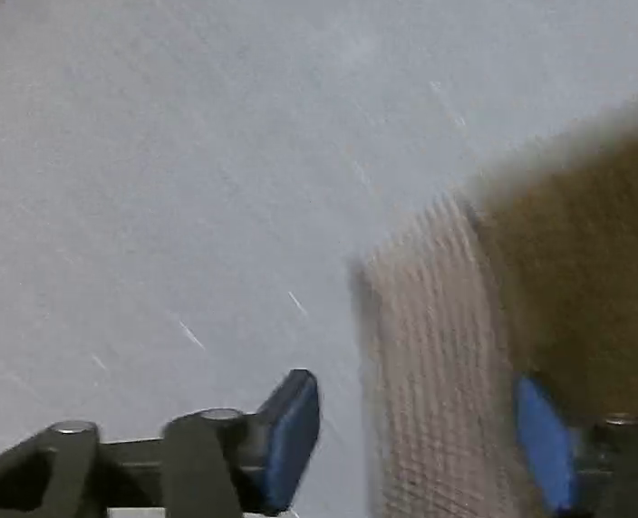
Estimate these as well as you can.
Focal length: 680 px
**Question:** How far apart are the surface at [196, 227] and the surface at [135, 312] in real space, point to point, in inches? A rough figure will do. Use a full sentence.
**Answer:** The estimated distance from the surface at [135, 312] to the surface at [196, 227] is 2 in.

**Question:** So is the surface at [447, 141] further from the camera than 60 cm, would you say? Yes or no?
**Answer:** no

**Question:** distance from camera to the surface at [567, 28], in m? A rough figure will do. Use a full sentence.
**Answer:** The distance from the camera to the surface at [567, 28] is 0.33 m.

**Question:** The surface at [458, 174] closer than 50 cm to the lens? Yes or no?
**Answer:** yes

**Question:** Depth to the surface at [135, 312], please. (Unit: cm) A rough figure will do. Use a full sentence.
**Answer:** The depth of the surface at [135, 312] is 34 cm.

